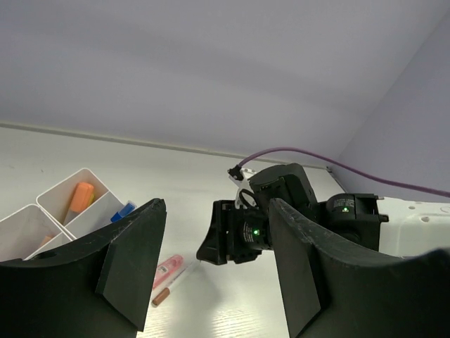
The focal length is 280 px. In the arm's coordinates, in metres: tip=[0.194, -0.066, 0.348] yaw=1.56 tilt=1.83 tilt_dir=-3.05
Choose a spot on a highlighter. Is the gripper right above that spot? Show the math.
Highlighter: pixel (83, 195)
Going straight down, the gripper lands: below the picture
Offset right in the picture ~ -0.135 m
Offset up in the picture ~ 0.196 m
Picture right, in the arm's axes = (cos(yaw), sin(yaw)) = (cos(1.56), sin(1.56)) = (0.011, 1.000)
Picture up, in the arm's axes = (-sin(yaw), cos(yaw)) = (-1.000, 0.011)
Move = offset right * picture right + offset up * picture up = -0.135 * (0.011, 1.000) + 0.196 * (-1.000, 0.011) = (-0.197, -0.133) m
New position = tip + move = (0.194, -0.066) + (-0.197, -0.133) = (-0.003, -0.199) m
Length of the move = sqrt((-0.197)**2 + (-0.133)**2) = 0.238 m
Lined up (within 0.02 m)? 0.238 >= 0.02, so no
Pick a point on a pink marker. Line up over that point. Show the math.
Pink marker: pixel (174, 263)
Going straight down, the gripper lands: below the picture
Offset right in the picture ~ 0.029 m
Offset up in the picture ~ 0.200 m
Picture right, in the arm's axes = (cos(yaw), sin(yaw)) = (cos(1.56), sin(1.56)) = (0.011, 1.000)
Picture up, in the arm's axes = (-sin(yaw), cos(yaw)) = (-1.000, 0.011)
Move = offset right * picture right + offset up * picture up = 0.029 * (0.011, 1.000) + 0.200 * (-1.000, 0.011) = (-0.200, 0.031) m
New position = tip + move = (0.194, -0.066) + (-0.200, 0.031) = (-0.006, -0.035) m
Length of the move = sqrt((-0.200)**2 + 0.031**2) = 0.202 m
Lined up before moving (within 0.02 m)? 0.202 >= 0.02, so no
